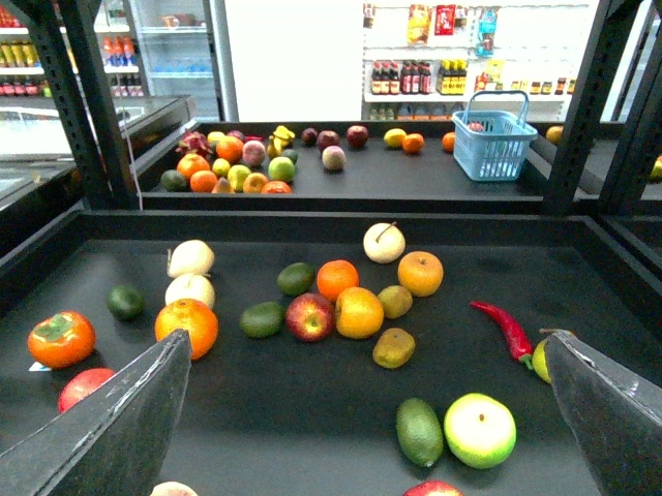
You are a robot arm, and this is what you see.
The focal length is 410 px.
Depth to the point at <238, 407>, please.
Around 586 mm.
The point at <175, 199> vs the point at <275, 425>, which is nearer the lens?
The point at <275, 425>.
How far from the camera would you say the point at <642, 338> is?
Around 709 mm.
